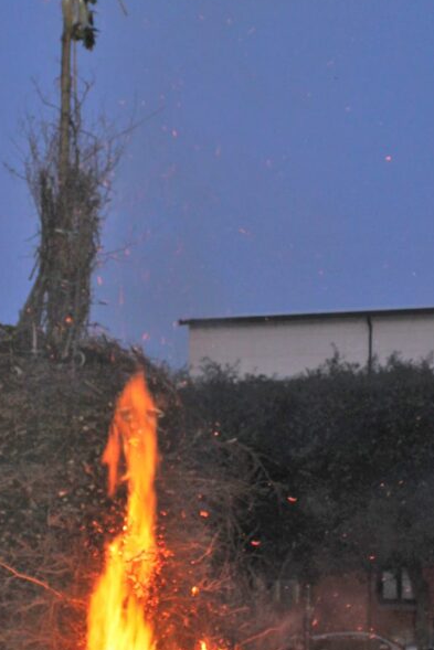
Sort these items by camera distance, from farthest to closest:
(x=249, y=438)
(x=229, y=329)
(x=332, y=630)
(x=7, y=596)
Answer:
(x=229, y=329) > (x=332, y=630) > (x=249, y=438) > (x=7, y=596)

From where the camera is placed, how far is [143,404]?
8.64m

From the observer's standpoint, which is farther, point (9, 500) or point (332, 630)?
point (332, 630)

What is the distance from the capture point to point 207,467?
29.5ft

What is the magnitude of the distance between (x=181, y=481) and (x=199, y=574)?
653 mm

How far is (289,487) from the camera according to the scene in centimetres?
1642

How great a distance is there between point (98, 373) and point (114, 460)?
2.41 feet

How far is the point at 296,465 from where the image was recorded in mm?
16388

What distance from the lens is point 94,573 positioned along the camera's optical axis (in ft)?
27.5

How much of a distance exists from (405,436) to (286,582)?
3273mm

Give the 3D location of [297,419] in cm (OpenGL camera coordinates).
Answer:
(106, -126, -1653)

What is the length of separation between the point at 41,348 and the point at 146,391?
104 centimetres

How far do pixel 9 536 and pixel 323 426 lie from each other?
8397 mm

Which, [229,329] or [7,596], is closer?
[7,596]

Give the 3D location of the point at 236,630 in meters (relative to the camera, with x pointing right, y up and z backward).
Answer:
(0.14, -2.16, -8.81)

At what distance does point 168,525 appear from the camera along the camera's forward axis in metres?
8.64

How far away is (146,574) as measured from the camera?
840 centimetres

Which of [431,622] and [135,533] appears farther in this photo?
[431,622]

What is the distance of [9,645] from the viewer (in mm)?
8160

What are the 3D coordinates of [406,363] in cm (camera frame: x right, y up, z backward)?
(261, -53, -1732)

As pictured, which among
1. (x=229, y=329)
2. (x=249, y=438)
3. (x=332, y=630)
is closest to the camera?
(x=249, y=438)

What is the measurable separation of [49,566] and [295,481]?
27.6ft

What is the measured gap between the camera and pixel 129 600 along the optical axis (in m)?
8.40
